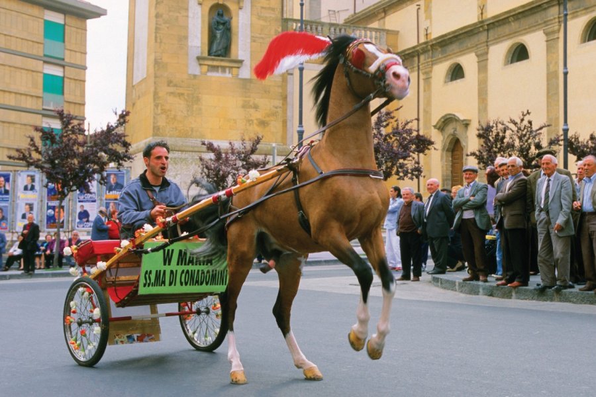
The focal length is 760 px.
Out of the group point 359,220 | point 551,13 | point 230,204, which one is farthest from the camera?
point 551,13

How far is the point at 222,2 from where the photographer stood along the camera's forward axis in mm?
35781

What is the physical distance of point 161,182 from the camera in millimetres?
7949

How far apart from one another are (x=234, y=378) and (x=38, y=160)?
21309mm

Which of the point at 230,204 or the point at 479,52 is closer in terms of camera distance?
the point at 230,204

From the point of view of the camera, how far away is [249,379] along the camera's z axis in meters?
6.48

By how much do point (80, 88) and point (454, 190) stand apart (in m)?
47.6

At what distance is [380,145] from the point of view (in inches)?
1316

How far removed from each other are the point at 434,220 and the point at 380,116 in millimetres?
18302

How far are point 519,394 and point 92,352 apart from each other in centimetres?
391

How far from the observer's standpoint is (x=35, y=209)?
26750 mm

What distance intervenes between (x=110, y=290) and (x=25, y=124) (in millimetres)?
52371

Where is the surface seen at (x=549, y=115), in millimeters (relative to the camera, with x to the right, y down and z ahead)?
(10988, -3634, 33375)

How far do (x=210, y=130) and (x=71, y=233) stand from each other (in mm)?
9677

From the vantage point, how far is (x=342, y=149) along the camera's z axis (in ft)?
19.8

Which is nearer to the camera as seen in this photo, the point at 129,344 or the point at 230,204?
the point at 230,204

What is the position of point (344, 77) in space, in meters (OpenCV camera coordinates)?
(0.37, -0.99, 6.19)

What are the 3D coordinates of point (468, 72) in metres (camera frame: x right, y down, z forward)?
(8.61, -6.37, 38.53)

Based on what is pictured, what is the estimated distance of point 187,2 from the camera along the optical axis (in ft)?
115

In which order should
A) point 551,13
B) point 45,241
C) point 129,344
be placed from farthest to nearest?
point 551,13 > point 45,241 > point 129,344

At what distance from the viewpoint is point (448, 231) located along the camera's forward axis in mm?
17078

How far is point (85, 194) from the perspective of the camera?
89.9ft

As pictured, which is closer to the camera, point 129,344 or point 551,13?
point 129,344
